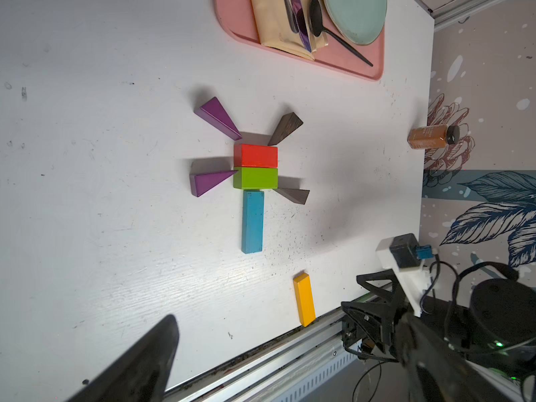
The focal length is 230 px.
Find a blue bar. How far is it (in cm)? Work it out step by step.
Position in the image: (254, 197)
Edge pixels: (252, 252), (253, 190)
Size in the image = √((253 − 252)² + (252 − 190)²) = 62 px
True size ≈ 9.0 cm
Distance from the camera = focal length × true size ÷ size in the image = 230 × 9.0 ÷ 62 = 33.4 cm
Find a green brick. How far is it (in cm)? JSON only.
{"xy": [252, 178], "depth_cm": 32.4}
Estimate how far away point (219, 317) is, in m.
0.343
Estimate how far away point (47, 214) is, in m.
0.227
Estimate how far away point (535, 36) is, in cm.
53.5
